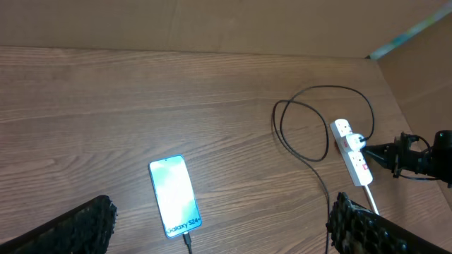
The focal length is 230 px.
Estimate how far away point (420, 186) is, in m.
0.788
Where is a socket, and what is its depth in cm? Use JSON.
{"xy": [341, 129], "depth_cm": 70.6}
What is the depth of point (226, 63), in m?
0.672
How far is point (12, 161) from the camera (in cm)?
40.8
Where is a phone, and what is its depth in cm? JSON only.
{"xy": [174, 195], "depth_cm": 48.0}
